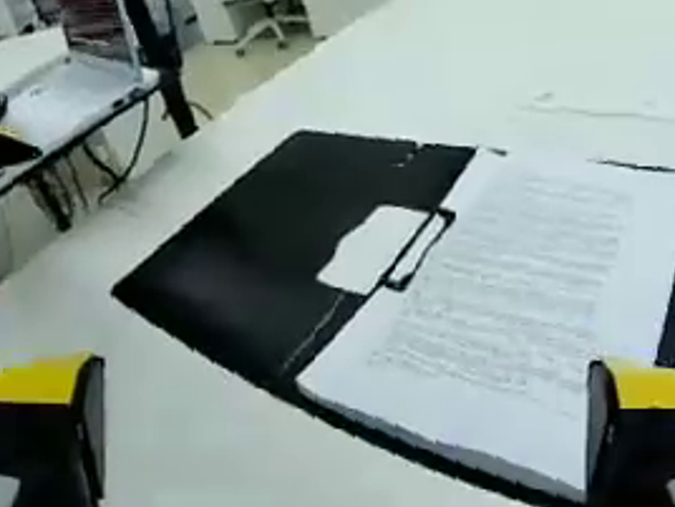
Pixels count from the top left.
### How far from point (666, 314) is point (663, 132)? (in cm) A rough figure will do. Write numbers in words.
twenty-three centimetres

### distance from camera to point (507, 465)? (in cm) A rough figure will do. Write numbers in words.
twenty-seven centimetres

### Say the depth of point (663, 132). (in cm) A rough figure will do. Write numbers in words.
forty-four centimetres

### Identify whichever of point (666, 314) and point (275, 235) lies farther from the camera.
point (275, 235)

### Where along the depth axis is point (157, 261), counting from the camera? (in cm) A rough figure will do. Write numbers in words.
fifty-one centimetres

